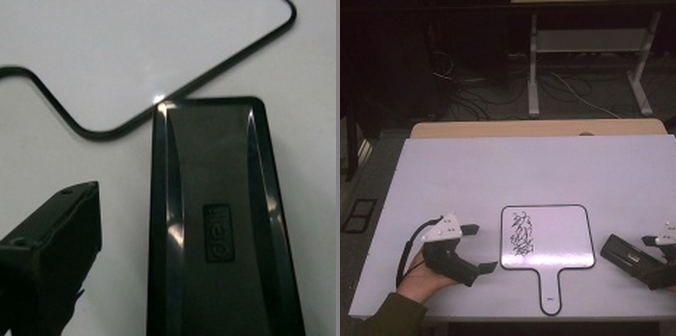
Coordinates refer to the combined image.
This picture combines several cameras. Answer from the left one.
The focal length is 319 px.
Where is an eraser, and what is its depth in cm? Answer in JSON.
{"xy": [219, 234], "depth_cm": 11.0}
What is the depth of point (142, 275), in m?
0.129
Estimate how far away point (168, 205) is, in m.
0.115
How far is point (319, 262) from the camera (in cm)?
13.0
